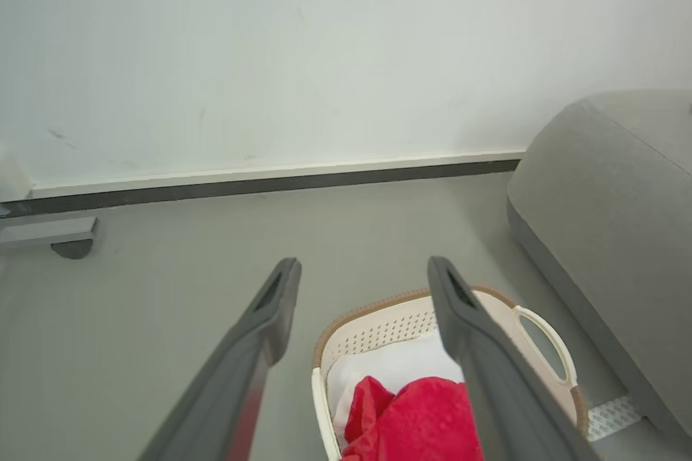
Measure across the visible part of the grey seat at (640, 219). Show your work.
Actual size: about 50.1 cm
Endpoints: (640, 91), (640, 405)
Size in the image = 405 - 91 = 314 px
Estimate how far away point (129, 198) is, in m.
0.71
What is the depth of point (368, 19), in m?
0.57
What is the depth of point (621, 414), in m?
0.50
